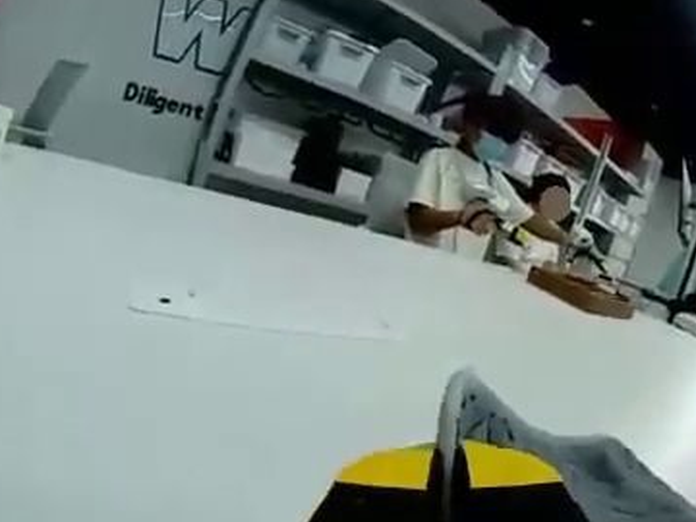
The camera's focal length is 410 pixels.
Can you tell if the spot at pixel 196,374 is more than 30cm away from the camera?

no

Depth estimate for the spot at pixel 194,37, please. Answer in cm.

The camera is 206cm from the spot at pixel 194,37.

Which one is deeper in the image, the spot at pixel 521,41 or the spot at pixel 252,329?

The spot at pixel 521,41 is further.

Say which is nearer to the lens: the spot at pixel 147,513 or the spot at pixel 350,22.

The spot at pixel 147,513 is closer to the camera.

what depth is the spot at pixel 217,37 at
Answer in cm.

It's 213cm away.

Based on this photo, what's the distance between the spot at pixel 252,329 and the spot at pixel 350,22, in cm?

Roughly 253cm.

